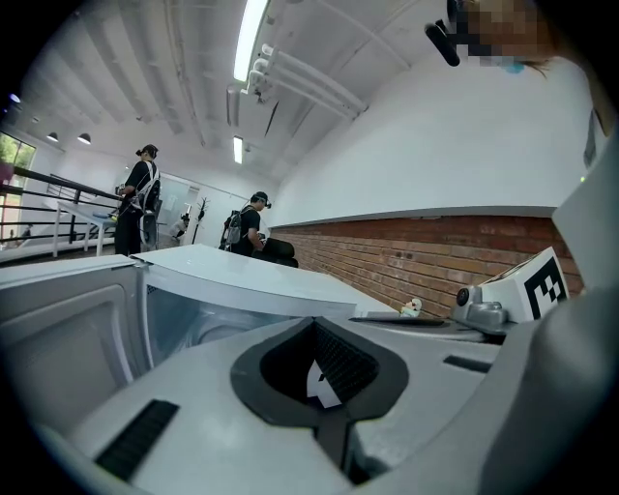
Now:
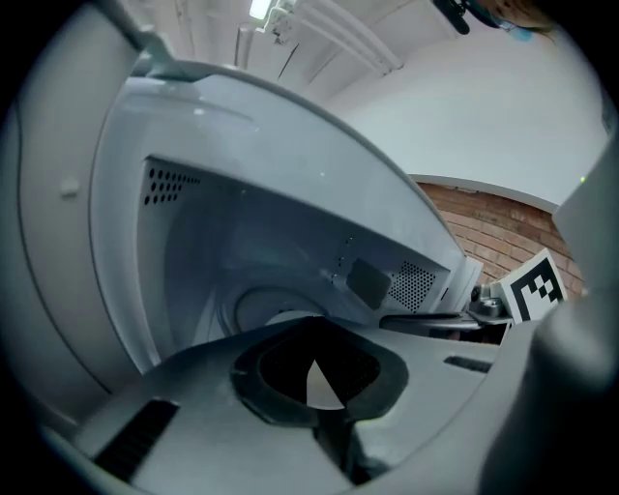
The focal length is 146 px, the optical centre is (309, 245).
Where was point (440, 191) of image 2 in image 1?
[407, 224]
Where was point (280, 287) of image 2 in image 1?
[237, 327]
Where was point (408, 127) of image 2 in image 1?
[372, 168]
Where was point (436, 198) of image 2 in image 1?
[404, 231]
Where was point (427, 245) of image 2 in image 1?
[256, 306]
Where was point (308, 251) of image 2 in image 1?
hidden
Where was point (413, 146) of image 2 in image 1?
[376, 186]
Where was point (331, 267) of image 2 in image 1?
hidden
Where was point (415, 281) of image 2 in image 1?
hidden
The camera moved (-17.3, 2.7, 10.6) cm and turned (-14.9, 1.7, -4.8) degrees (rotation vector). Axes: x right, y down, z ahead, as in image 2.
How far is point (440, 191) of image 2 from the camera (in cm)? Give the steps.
In image 1: (407, 224)
Lens distortion: too large to triangulate
Estimated depth ≈ 65.8 cm
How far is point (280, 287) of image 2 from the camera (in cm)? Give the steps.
In image 1: (237, 327)
Lens distortion: too large to triangulate
Estimated depth ≈ 29.9 cm
